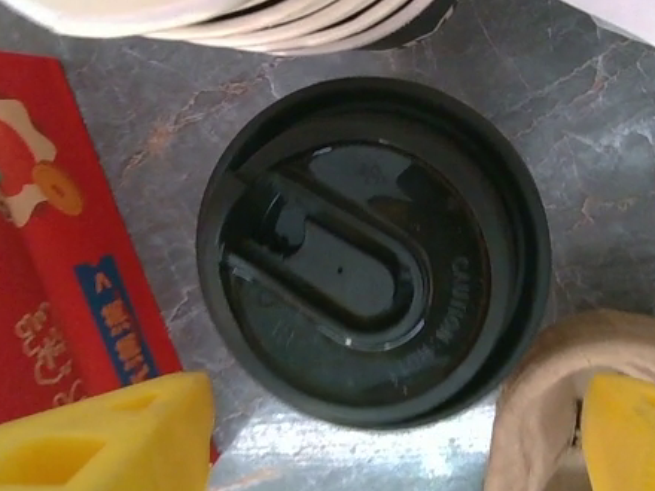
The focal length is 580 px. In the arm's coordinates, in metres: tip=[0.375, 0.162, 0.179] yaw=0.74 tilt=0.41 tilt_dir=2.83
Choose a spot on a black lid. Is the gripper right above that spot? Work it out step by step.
Black lid: pixel (372, 246)
Going straight down, the gripper lands at: (435, 324)
Offset right in the image ≈ -0.014 m
Offset up in the image ≈ 0.018 m
Image right, in the arm's axes = (cos(yaw), sin(yaw)) = (cos(0.74), sin(0.74)) = (0.738, 0.674)
Image up, in the arm's axes = (-sin(yaw), cos(yaw)) = (-0.674, 0.738)
Move = offset right · image right + offset up · image up = -0.014 · (0.738, 0.674) + 0.018 · (-0.674, 0.738) = (-0.022, 0.004) m
Target = tip + move = (0.375, 0.162) + (-0.022, 0.004) = (0.353, 0.166) m
Length of the move = √((-0.022)² + 0.004²) = 0.022 m
Lined up (within 0.02 m)? 0.022 ≥ 0.02, so no
